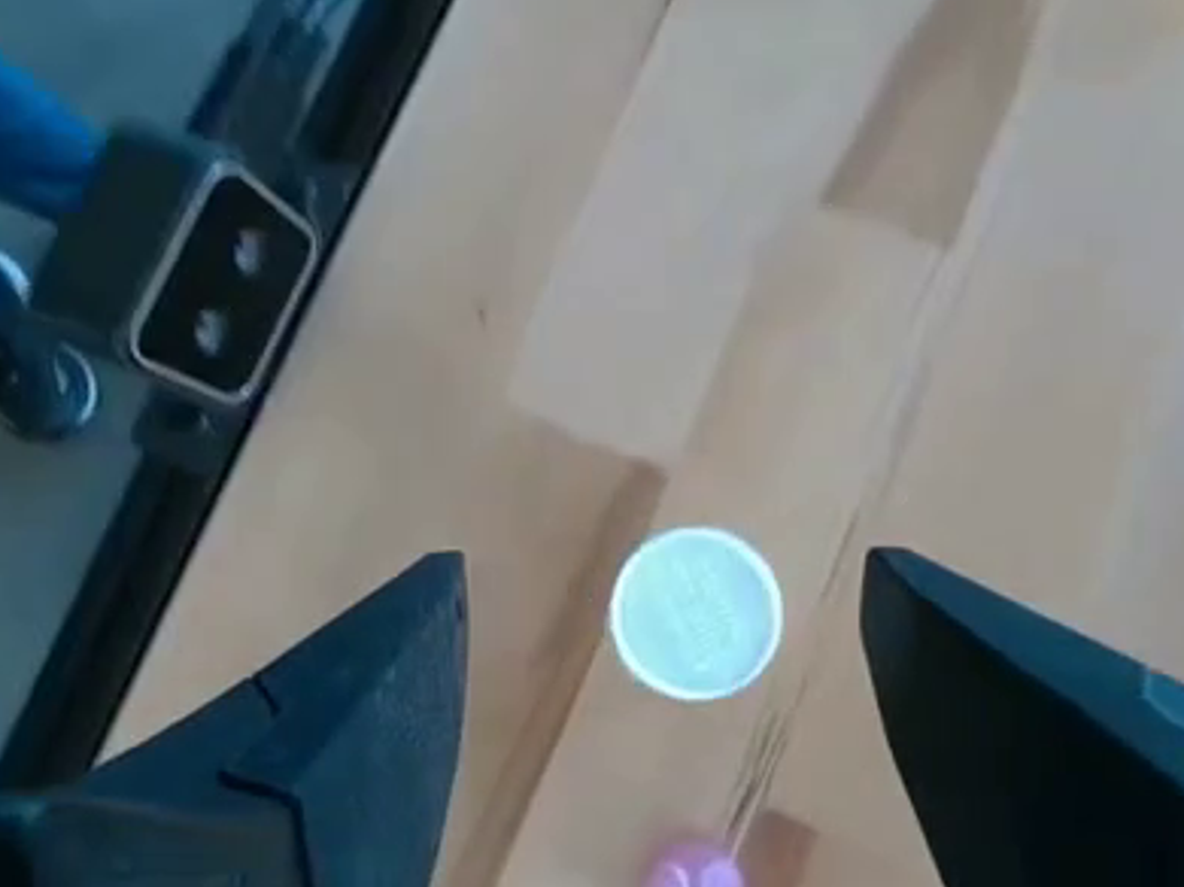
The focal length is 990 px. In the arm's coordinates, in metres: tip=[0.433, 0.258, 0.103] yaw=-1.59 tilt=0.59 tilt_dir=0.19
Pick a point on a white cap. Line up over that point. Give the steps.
White cap: pixel (699, 599)
Spot straight below the gripper: (698, 605)
Offset right in the picture ~ 0.000 m
Offset up in the picture ~ 0.000 m
Picture right, in the arm's axes = (cos(yaw), sin(yaw)) = (cos(-1.59), sin(-1.59)) = (-0.019, -1.000)
Picture up, in the arm's axes = (-sin(yaw), cos(yaw)) = (1.000, -0.019)
Move = offset right * picture right + offset up * picture up = 0.000 * (-0.019, -1.000) + 0.000 * (1.000, -0.019) = (0.000, 0.000) m
Goal = tip + move = (0.433, 0.258) + (0.000, 0.000) = (0.433, 0.258) m
Length of the move = sqrt(0.000**2 + 0.000**2) = 0.000 m
Lined up before moving (within 0.02 m)? 0.000 < 0.02, so yes
